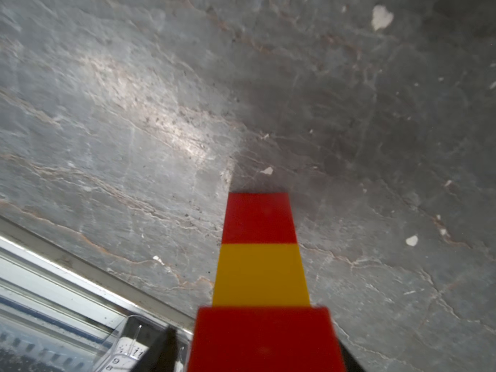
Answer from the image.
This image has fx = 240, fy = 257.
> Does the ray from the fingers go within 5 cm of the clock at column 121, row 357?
no
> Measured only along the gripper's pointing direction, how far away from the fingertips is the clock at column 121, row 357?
0.051 m
